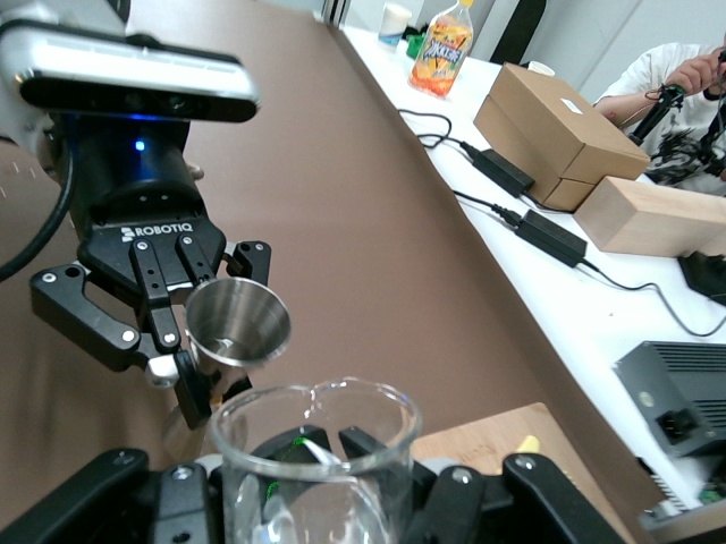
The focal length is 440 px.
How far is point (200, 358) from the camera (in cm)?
19.2
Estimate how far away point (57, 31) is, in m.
0.169
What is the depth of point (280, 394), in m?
0.144
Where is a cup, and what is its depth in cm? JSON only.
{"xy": [301, 478], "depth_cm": 10.2}
